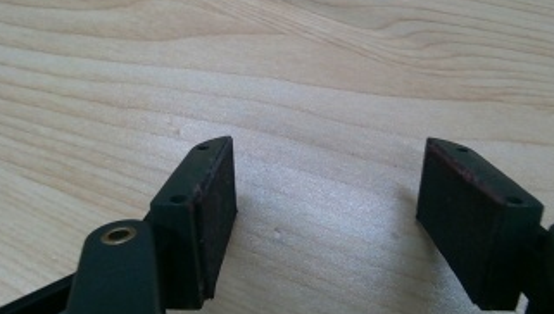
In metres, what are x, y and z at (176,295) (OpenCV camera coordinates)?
(-0.019, 0.026, 0.072)

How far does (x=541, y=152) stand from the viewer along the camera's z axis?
113 millimetres

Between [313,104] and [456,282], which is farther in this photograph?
[313,104]

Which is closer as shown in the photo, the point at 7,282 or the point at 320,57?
the point at 7,282

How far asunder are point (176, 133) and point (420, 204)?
0.077m

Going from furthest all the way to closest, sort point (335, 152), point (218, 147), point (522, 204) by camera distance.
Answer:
point (335, 152) > point (218, 147) > point (522, 204)

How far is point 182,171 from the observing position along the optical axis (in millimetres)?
78

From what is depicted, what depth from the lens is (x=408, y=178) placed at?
0.362 ft

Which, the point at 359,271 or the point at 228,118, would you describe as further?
the point at 228,118

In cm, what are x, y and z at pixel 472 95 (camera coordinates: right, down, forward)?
(6.7, -2.1, 12.4)

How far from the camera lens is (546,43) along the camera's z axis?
0.442 feet

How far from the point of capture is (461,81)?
127 mm

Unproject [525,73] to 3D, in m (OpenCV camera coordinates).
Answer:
(0.089, -0.030, 0.128)

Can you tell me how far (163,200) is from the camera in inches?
2.66

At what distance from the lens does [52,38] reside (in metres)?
0.143

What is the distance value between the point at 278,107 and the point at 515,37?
96mm

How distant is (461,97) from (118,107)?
116 millimetres

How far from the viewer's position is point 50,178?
4.51 inches

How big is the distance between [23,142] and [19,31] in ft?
0.173

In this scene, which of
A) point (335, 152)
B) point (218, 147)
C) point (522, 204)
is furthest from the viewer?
point (335, 152)

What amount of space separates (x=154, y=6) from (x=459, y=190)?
0.440ft

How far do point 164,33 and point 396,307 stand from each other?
123 millimetres

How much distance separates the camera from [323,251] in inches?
3.97
